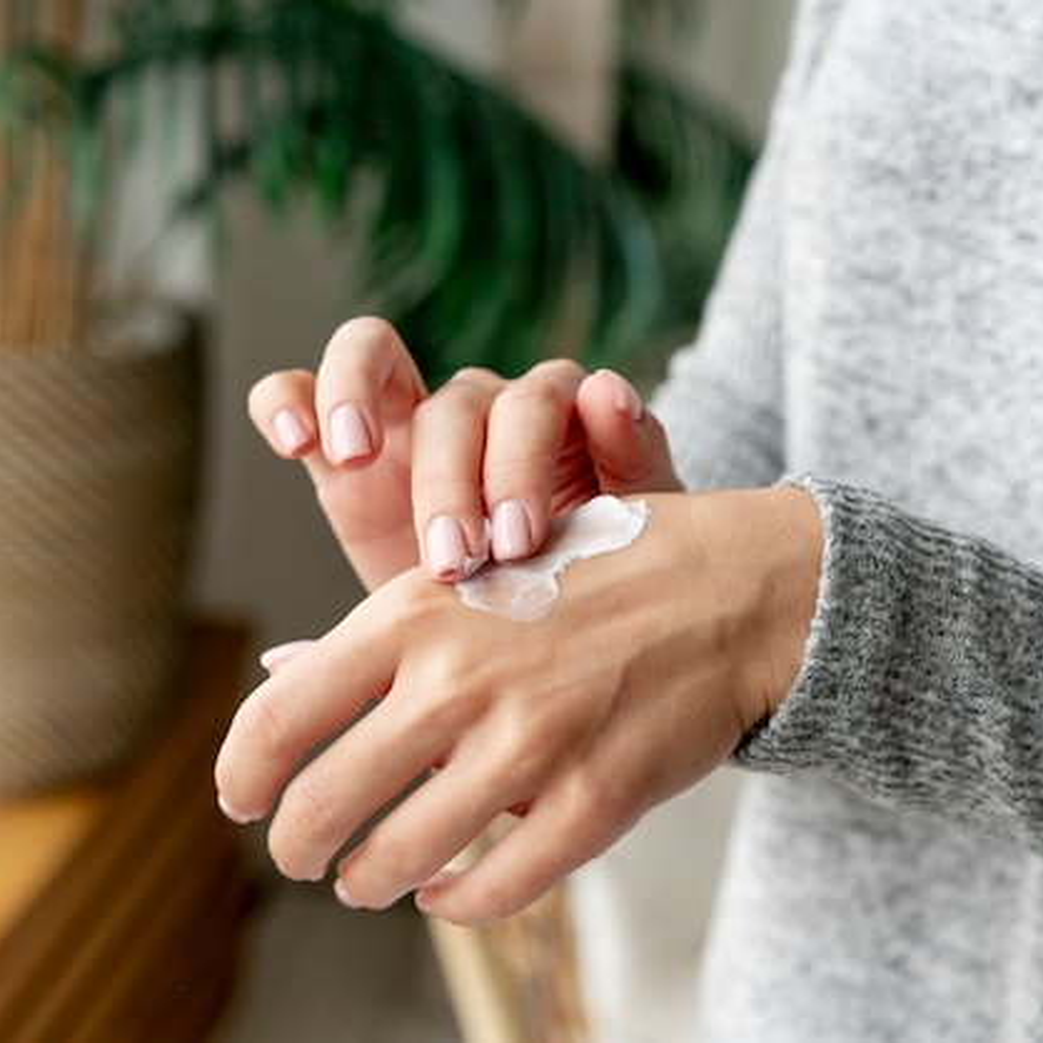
What's the z-distance of the white cream blob from the camera in meters? Roughly is fine. Number only.
0.74
